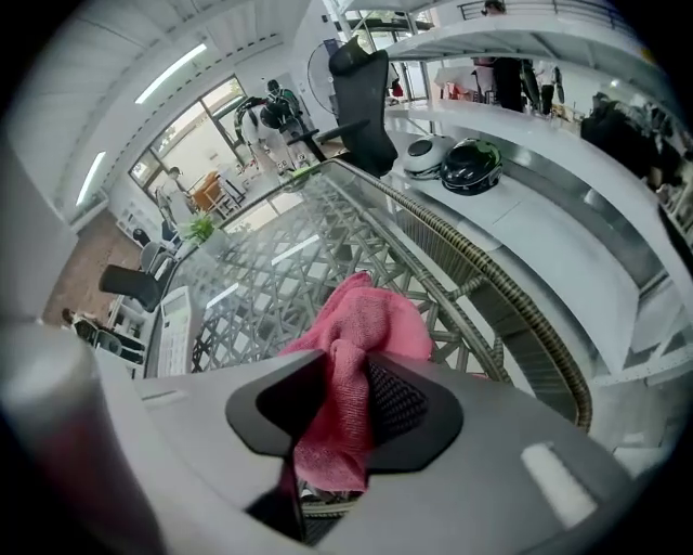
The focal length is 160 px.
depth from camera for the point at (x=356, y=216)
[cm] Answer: About 23.0 cm
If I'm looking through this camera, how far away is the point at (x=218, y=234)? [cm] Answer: About 27.9 cm
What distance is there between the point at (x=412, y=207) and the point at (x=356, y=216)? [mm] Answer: About 81 mm
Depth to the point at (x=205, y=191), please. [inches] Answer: About 69.7 in
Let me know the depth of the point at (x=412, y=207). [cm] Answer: About 18.2 cm
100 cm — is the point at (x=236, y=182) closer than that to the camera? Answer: No
